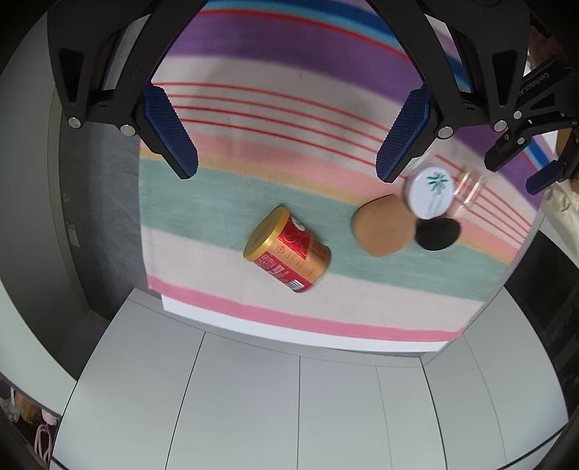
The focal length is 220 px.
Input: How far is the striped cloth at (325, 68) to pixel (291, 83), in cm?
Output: 3.4
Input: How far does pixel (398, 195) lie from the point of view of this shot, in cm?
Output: 20.3
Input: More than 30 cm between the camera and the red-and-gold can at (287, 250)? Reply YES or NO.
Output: NO.
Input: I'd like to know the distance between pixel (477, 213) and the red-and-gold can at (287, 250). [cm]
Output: 24.3
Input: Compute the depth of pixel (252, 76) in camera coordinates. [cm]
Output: 15.3
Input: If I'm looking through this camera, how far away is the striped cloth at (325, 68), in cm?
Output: 14.7
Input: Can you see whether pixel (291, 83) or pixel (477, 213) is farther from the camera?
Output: pixel (477, 213)
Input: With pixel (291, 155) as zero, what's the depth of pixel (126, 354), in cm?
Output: 46.2
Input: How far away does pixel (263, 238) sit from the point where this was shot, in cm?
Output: 18.2
